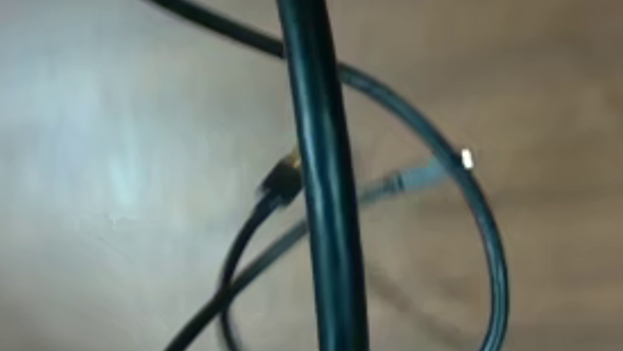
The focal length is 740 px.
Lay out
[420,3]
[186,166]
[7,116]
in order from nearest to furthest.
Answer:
[420,3]
[186,166]
[7,116]

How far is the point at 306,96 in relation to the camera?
0.089 meters

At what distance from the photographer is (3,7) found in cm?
40.0

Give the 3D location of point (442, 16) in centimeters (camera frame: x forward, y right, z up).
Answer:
(31.9, 5.8, 7.0)

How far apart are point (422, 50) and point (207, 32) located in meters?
0.107

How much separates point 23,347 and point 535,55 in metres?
0.299

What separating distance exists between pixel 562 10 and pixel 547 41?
1.5 centimetres

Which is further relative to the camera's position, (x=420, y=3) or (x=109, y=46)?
(x=109, y=46)

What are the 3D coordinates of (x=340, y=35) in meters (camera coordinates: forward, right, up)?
(0.335, 0.014, 0.065)

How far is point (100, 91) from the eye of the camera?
1.246ft

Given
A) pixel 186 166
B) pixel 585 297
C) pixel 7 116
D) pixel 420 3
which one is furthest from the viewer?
pixel 7 116

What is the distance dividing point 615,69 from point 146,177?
225mm

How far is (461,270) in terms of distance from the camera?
0.318 metres

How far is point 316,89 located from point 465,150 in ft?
0.777

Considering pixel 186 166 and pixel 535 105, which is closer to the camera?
pixel 535 105

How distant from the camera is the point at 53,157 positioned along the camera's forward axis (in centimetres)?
39.0

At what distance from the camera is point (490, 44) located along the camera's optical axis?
12.28 inches

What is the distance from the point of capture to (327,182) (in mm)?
89

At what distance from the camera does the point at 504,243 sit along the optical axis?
1.022 ft

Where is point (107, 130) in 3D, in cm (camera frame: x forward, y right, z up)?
(37.8, -10.3, 2.4)

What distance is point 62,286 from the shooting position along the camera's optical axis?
0.389 meters

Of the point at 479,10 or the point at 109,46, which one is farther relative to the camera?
the point at 109,46

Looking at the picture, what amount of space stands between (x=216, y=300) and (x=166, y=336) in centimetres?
3.3
